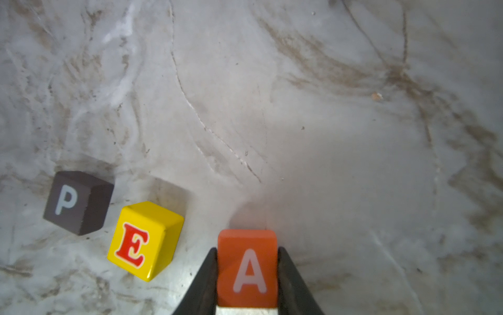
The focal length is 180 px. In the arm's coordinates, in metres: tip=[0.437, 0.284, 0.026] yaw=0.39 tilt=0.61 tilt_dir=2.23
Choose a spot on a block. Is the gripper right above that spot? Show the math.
Block: pixel (246, 269)
Going straight down, the gripper lands at: (248, 256)
Gap right in the image: about 0.001 m
Gap up in the image: about -0.001 m
Image right, in the arm's axes = (cos(yaw), sin(yaw)) = (cos(0.39), sin(0.39)) = (0.925, 0.380)
Image up, in the arm's axes = (-sin(yaw), cos(yaw)) = (-0.380, 0.925)
Move = gap right * image right + gap up * image up = 0.001 * (0.925, 0.380) + (-0.001) * (-0.380, 0.925) = (0.001, -0.001) m
New position = tip + move = (0.437, 0.284) + (0.001, -0.001) = (0.438, 0.283) m
Length of the move = sqrt(0.001^2 + (-0.001)^2) = 0.001 m
Lined up (within 0.02 m)? 0.001 < 0.02, so yes
